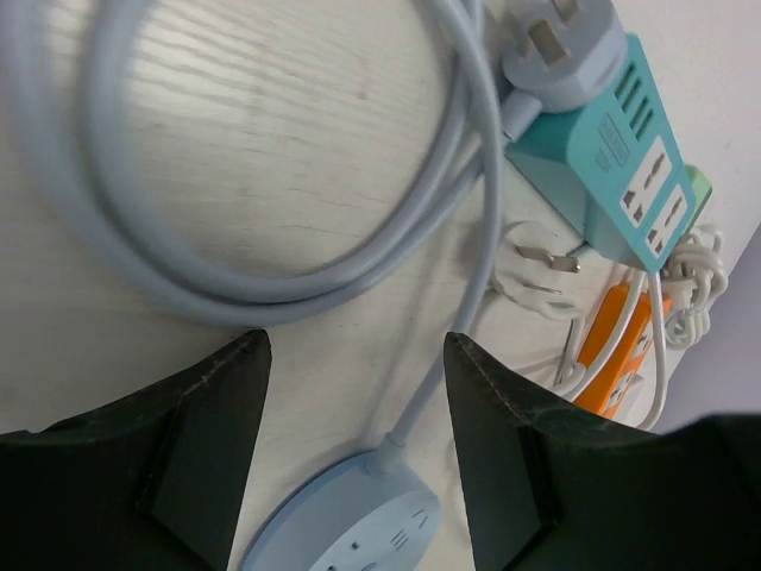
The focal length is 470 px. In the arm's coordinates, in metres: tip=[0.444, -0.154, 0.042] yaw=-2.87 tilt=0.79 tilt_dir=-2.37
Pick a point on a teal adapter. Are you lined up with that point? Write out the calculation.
Teal adapter: pixel (603, 161)
Going straight down, the gripper lands at: (321, 318)
Offset right in the picture ≈ 0.110 m
Offset up in the picture ≈ 0.042 m
Picture right, in the arm's axes = (cos(yaw), sin(yaw)) = (cos(-2.87), sin(-2.87)) = (-0.963, -0.268)
Picture up, in the arm's axes = (-sin(yaw), cos(yaw)) = (0.268, -0.963)
Move = offset right * picture right + offset up * picture up = 0.110 * (-0.963, -0.268) + 0.042 * (0.268, -0.963) = (-0.095, -0.070) m
Target = tip + move = (0.444, -0.154) + (-0.095, -0.070) = (0.349, -0.224) m
Distance to move = sqrt((-0.095)^2 + (-0.070)^2) = 0.118 m
Lined up (within 0.02 m)? 0.118 >= 0.02, so no
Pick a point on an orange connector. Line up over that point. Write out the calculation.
Orange connector: pixel (603, 395)
Going straight down, the gripper lands at: (321, 318)
Offset right in the picture ≈ 0.229 m
Offset up in the picture ≈ -0.159 m
Picture right, in the arm's axes = (cos(yaw), sin(yaw)) = (cos(-2.87), sin(-2.87)) = (-0.963, -0.268)
Picture up, in the arm's axes = (-sin(yaw), cos(yaw)) = (0.268, -0.963)
Move = offset right * picture right + offset up * picture up = 0.229 * (-0.963, -0.268) + (-0.159) * (0.268, -0.963) = (-0.263, 0.092) m
Target = tip + move = (0.444, -0.154) + (-0.263, 0.092) = (0.181, -0.062) m
Distance to move = sqrt((-0.263)^2 + 0.092^2) = 0.279 m
Lined up before moving (within 0.02 m)? 0.279 >= 0.02, so no
